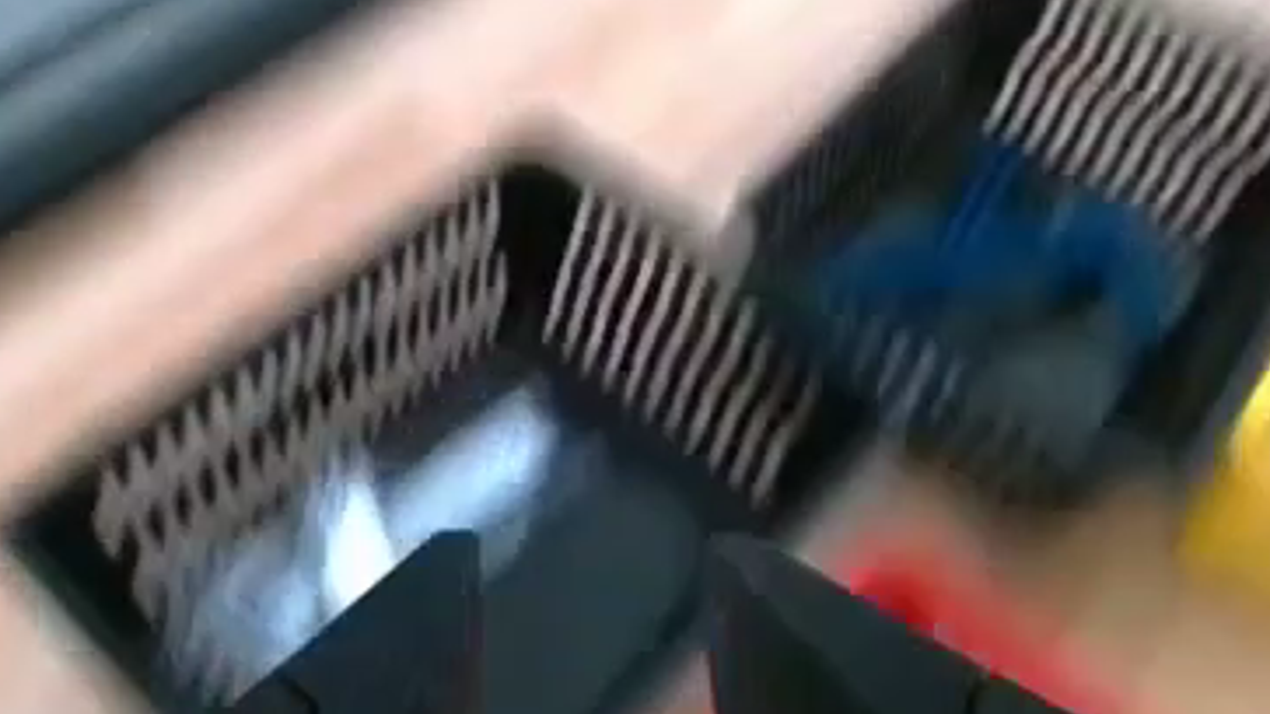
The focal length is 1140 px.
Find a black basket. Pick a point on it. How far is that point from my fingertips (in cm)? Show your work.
Where the fingertips would meet: at (601, 596), depth ≈ 11.0 cm
Black basket: at (1159, 124), depth ≈ 32.9 cm
Ahead = object depth - fingertip depth = 32.9 - 11.0 = 21.9 cm
Right of the fingertips ≈ 18.4 cm
Down from the fingertips ≈ -9.9 cm
Distance = √(ahead² + right² + down²) = √(21.9² + 18.4² + (-9.9)²) = 30.3 cm
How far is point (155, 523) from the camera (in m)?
0.244
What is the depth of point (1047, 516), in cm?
26.9
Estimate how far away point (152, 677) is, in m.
0.224
